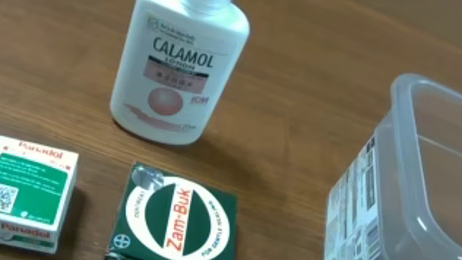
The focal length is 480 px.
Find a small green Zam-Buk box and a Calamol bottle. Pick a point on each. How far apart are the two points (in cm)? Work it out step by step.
Small green Zam-Buk box: pixel (168, 257), depth ≈ 22.6 cm
Calamol bottle: pixel (189, 28), depth ≈ 24.3 cm
Offset in the image plane ≈ 11.6 cm
Depth offset = 24.3 − 22.6 = 1.7 cm
Total distance = √(offset in the image plane² + depth offset²) = √(11.6² + 1.7²) = 11.7 cm
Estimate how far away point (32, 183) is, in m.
0.23
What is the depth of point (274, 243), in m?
0.29
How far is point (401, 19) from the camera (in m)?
0.58
